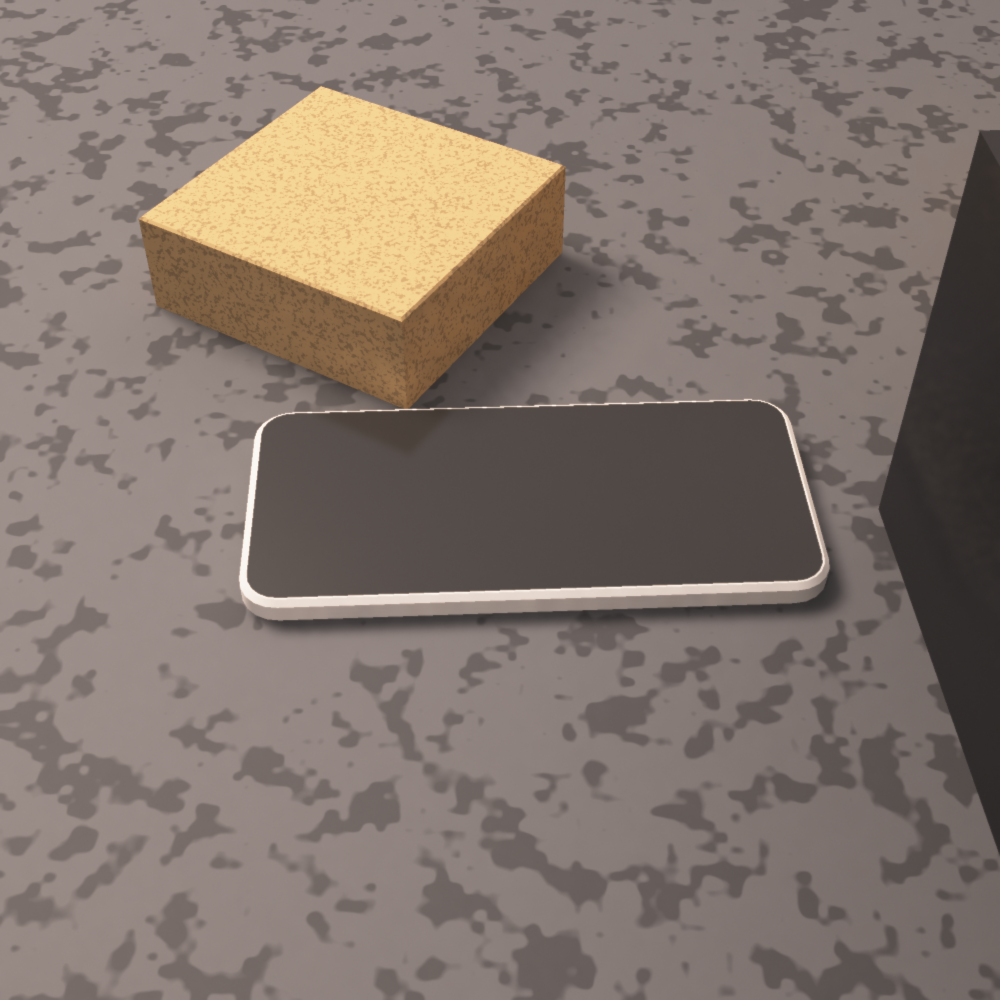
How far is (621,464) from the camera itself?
15.99 inches

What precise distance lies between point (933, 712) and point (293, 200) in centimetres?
24.5

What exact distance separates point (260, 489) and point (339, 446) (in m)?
0.027

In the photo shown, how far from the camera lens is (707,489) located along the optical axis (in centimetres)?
39.9

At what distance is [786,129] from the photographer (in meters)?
0.549

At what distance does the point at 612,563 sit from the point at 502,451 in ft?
0.170

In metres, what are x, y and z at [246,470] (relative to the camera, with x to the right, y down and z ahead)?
(-0.073, -0.009, 0.416)

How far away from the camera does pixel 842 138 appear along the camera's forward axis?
54.4 centimetres

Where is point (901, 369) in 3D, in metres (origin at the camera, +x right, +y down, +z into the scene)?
(0.125, -0.041, 0.449)

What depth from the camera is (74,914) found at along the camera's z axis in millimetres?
317

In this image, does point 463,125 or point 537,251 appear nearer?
point 537,251

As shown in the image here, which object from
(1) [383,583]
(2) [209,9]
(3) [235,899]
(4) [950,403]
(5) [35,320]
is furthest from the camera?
(2) [209,9]

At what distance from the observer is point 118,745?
348mm

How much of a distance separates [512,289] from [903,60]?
0.749 feet

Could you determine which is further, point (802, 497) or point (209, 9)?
point (209, 9)

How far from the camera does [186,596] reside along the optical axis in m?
0.382

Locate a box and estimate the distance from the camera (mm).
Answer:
(357, 242), 436 mm

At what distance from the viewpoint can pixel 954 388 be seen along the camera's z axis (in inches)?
13.49
